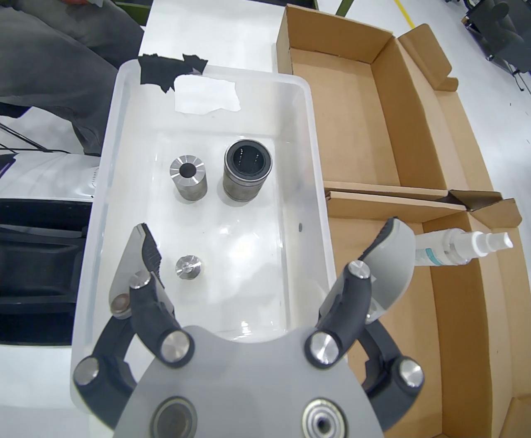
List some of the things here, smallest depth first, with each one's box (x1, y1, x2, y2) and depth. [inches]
- white spray bottle: [415, 228, 513, 266], 7.6 in
- small metal cylinder: [170, 155, 207, 201], 8.9 in
- small metal cylinder: [223, 140, 272, 202], 9.3 in
- translucent plastic bin: [72, 60, 335, 370], 10.0 in
- open cardboard box: [276, 5, 492, 190], 13.7 in

